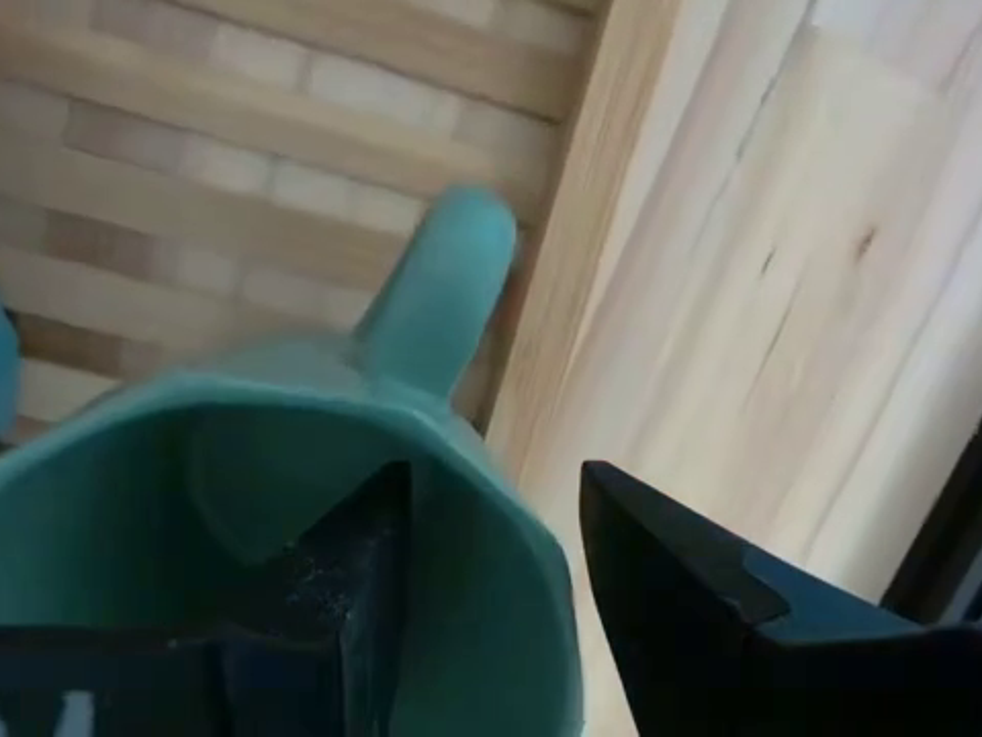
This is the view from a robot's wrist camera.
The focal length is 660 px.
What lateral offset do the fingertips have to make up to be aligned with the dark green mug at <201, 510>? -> Left: 0.065 m.
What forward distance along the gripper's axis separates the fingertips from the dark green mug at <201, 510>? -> 0.035 m.
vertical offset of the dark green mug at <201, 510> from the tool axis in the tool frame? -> Down: 0.026 m.
